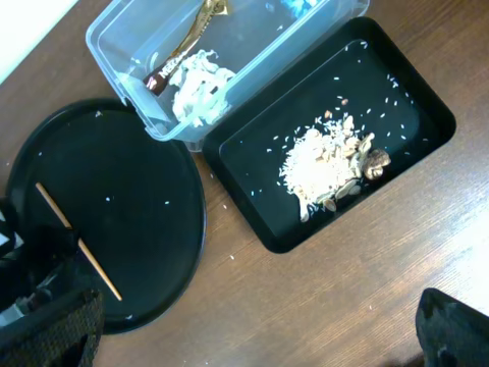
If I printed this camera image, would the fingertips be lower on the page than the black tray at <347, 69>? Yes
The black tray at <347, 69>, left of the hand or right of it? Right
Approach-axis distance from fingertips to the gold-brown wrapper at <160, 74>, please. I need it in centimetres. 40.7 centimetres
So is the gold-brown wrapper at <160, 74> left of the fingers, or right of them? Left
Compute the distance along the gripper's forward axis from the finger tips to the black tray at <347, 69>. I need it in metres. 0.387 metres
